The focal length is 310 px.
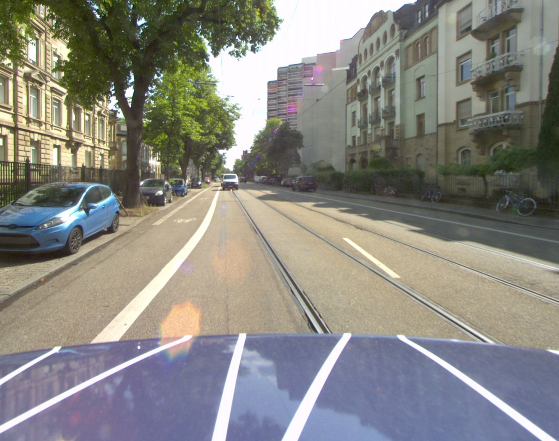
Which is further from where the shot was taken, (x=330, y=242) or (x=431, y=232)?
(x=431, y=232)

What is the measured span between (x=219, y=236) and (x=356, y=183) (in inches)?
888

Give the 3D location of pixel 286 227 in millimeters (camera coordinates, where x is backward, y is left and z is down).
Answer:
(-10069, -164, 189)

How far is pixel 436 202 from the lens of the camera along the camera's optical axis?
1857cm

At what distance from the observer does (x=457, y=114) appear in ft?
82.2

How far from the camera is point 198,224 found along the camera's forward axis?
35.4 ft

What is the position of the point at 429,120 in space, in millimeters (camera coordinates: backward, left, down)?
(-28169, -13038, -8915)

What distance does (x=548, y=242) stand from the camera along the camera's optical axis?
9221mm

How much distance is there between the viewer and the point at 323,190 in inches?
1412

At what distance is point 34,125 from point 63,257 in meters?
20.8

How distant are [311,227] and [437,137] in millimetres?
22103

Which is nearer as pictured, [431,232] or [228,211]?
[431,232]

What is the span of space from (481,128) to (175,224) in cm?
2057

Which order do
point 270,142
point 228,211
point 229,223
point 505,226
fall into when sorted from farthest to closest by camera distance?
point 270,142, point 228,211, point 505,226, point 229,223

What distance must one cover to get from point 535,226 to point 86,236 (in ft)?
46.0

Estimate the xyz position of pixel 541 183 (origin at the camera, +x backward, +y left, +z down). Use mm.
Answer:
(-13409, -10159, -1553)

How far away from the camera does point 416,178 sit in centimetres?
2550

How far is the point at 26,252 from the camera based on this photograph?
522cm

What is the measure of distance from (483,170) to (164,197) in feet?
52.9

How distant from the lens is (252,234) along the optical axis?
9074mm

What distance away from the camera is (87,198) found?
7.06 m

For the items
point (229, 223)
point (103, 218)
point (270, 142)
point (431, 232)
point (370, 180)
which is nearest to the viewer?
point (103, 218)
